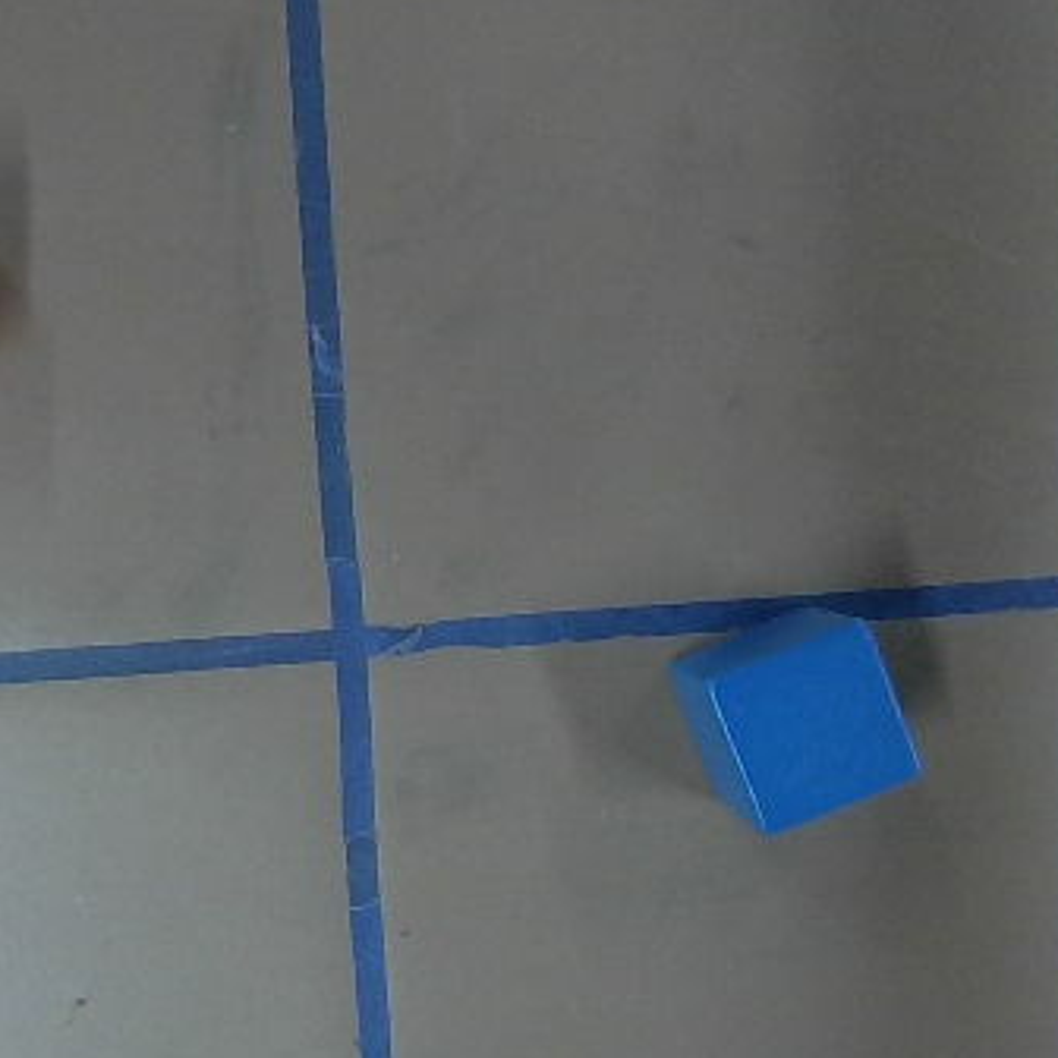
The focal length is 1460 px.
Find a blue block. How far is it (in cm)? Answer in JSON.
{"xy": [795, 713], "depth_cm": 41.1}
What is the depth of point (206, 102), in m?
0.44
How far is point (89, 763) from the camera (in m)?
0.46
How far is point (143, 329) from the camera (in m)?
0.45
